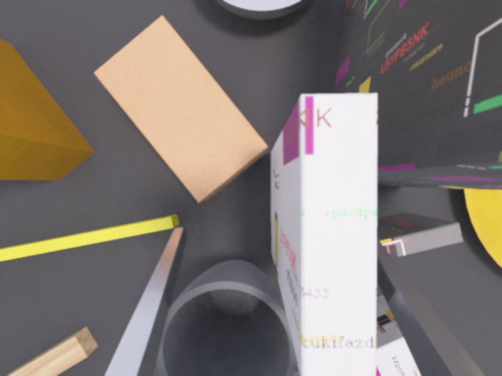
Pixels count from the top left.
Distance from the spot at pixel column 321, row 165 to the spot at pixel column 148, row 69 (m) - 0.154 metres
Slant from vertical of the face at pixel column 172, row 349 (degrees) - 3°
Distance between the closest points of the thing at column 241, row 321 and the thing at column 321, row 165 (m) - 0.005 metres
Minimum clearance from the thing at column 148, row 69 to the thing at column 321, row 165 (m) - 0.004 metres
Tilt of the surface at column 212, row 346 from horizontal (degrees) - 79°
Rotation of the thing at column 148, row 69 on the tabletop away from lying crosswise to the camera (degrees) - 51°
